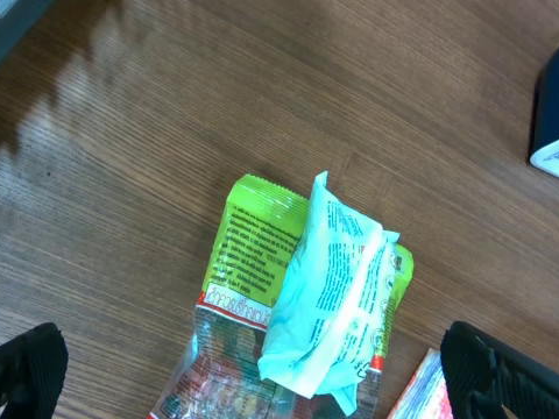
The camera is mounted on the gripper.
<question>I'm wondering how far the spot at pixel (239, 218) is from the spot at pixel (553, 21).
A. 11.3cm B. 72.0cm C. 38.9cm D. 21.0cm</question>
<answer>C.</answer>
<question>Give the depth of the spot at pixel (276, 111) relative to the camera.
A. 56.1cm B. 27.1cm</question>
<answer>B.</answer>
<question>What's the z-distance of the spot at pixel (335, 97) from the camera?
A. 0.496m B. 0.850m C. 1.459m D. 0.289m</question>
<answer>D.</answer>
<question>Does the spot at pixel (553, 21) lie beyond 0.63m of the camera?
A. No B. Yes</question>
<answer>A.</answer>
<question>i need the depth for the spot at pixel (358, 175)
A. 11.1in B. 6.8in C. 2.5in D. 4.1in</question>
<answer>A.</answer>
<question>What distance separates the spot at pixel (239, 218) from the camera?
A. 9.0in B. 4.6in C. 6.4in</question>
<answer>A.</answer>
